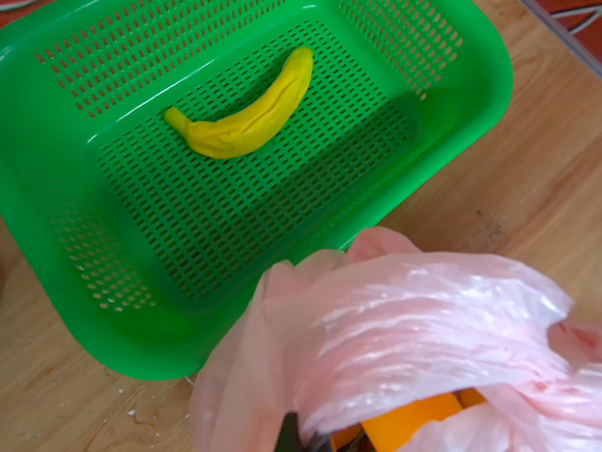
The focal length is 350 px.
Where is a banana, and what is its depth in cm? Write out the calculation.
Pixel: (239, 133)
Opposite edges: (187, 141), (309, 84)
Apparent span = √((309 − 187)² + (141 − 84)²) = 135 px
Actual span ≈ 12.8 cm
Depth = focal length × actual span ÷ apparent span = 350 × 12.8 ÷ 135 = 33.2 cm
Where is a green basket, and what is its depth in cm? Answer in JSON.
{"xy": [150, 231], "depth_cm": 31.8}
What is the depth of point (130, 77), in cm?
32.6
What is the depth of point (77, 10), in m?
0.263
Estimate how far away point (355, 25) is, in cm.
37.7
